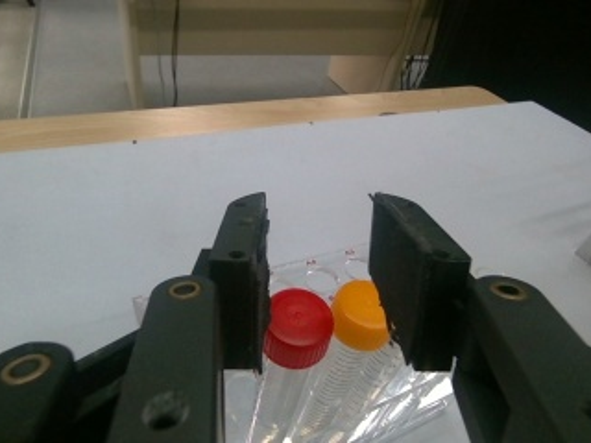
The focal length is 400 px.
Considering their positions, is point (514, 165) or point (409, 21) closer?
point (514, 165)

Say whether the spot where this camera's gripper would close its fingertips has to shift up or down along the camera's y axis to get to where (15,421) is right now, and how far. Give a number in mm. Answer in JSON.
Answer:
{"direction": "down", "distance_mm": 16}

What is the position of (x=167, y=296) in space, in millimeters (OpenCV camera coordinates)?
(-23, 13, 70)

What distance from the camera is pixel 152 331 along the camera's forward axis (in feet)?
0.20

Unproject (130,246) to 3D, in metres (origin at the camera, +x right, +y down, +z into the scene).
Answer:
(-0.121, 0.018, 0.288)

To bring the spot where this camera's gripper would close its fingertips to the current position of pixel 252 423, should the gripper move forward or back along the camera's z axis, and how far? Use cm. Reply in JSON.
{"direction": "forward", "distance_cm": 3.2}

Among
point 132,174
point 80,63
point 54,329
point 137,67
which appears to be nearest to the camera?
point 54,329

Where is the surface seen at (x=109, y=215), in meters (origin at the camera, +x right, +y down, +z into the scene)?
(-0.146, -0.005, 0.308)

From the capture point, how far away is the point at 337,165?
16.33 inches

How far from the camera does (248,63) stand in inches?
91.77

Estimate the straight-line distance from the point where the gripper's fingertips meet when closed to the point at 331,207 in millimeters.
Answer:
250

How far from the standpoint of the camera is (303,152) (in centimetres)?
42.3

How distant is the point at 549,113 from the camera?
0.61m

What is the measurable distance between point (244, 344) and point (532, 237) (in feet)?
1.22

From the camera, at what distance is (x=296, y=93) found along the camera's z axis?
2122 millimetres

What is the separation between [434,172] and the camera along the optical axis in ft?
1.43

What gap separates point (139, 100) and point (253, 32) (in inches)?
20.68

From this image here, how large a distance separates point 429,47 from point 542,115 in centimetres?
134.1

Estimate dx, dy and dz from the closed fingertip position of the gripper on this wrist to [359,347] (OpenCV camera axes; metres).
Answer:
(0.015, 0.031, 0.011)

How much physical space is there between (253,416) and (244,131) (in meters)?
0.34

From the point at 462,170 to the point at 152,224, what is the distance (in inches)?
12.98

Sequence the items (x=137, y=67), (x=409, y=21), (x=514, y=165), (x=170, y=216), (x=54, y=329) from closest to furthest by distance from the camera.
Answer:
(x=54, y=329), (x=170, y=216), (x=514, y=165), (x=137, y=67), (x=409, y=21)

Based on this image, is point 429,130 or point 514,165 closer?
point 514,165

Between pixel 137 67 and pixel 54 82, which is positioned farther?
pixel 54 82

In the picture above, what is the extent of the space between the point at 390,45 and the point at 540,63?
74.5 cm

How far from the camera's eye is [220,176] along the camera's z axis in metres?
0.37

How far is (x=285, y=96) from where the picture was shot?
205.7cm
